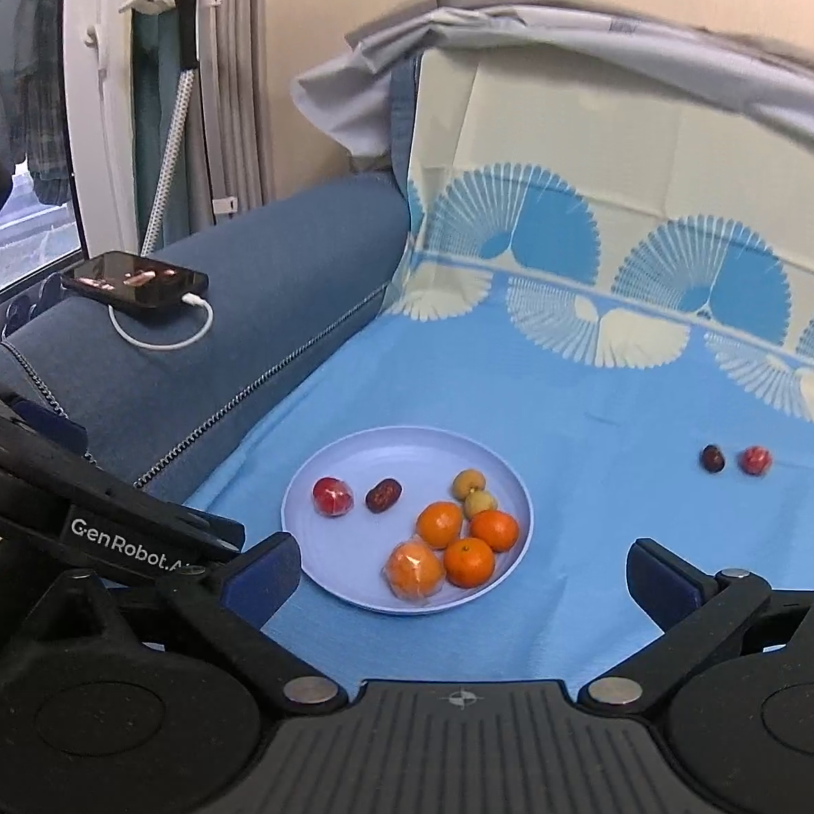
**Question:** After a left-right flip of the picture, where would the orange at x=470, y=562 sit relative to the red fruit at x=332, y=497: left or right?
**Answer:** left

**Question:** Reading the scene left to right like a line of text, which comes first, the red fruit at x=332, y=497 or the orange at x=470, y=562?
**Answer:** the red fruit

